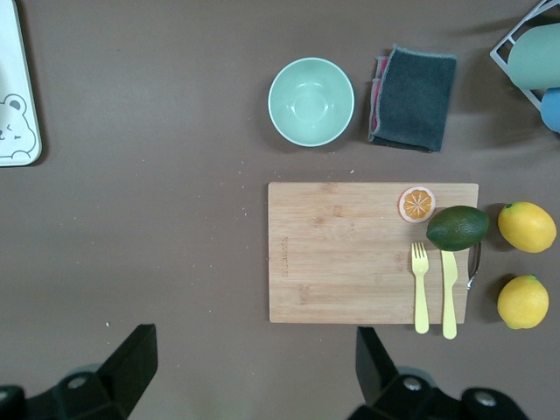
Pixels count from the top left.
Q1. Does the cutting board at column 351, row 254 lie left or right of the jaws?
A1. right

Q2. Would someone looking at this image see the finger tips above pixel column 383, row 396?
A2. yes

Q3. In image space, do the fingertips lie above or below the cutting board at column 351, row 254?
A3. below

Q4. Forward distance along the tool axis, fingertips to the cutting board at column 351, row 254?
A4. 38.0 cm

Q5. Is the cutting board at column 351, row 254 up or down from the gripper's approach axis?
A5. down

